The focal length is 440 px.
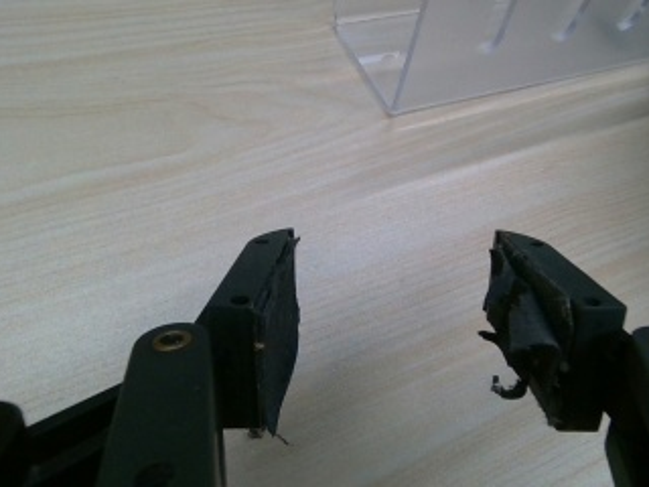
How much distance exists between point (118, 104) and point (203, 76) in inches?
1.42

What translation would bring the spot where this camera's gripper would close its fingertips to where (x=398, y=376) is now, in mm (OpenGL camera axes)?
(5, -33, -21)

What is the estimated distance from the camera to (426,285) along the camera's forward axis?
150 mm

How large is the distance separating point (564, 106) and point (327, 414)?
0.181 metres

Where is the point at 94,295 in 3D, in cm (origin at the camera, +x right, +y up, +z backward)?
(-7.0, -1.6, -13.9)

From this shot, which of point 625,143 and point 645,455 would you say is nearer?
point 645,455

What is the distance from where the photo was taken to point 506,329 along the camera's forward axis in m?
0.091

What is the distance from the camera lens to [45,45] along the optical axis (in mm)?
190

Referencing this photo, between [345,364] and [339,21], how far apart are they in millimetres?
166

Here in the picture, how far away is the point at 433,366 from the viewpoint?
0.446ft

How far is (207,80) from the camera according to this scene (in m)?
0.189

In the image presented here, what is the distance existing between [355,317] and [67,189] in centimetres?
10.7

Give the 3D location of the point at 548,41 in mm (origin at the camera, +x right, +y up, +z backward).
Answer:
(96, 86, -180)

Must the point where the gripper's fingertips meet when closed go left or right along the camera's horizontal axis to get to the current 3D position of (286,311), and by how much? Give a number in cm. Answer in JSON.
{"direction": "left", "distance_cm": 2.6}

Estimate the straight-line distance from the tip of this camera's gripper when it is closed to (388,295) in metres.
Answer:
0.036

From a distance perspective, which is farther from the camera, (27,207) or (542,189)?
(542,189)

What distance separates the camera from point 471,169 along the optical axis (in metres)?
0.178

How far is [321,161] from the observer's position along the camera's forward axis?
0.173 meters

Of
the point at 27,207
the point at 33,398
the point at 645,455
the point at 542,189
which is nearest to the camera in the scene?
the point at 645,455

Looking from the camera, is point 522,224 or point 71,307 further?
point 522,224

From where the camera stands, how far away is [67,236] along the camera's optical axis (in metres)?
0.148

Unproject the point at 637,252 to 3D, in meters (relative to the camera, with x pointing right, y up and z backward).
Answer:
(0.125, -0.004, -0.165)

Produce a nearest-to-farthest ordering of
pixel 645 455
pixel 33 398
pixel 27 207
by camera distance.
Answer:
pixel 645 455 < pixel 33 398 < pixel 27 207

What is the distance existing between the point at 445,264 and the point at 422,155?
5.1 centimetres

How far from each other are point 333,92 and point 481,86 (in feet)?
0.217

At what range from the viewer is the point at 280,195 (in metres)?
0.163

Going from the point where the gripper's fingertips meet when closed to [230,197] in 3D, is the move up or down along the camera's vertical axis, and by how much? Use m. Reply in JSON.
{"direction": "up", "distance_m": 0.024}
